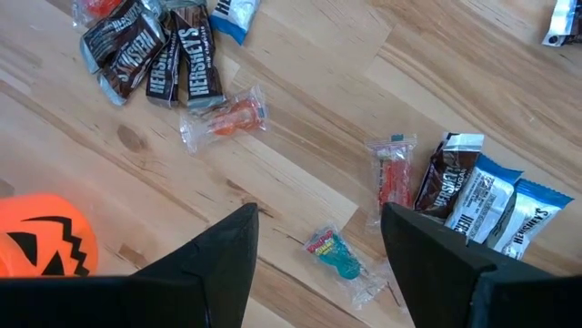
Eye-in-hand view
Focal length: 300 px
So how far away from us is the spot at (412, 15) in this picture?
0.214 meters.
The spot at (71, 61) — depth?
0.264 meters.
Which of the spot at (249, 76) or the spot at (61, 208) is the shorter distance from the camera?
The spot at (249, 76).
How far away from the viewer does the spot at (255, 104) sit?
0.241 meters.
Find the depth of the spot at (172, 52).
0.233 meters.
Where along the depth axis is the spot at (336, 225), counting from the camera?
0.252 meters.
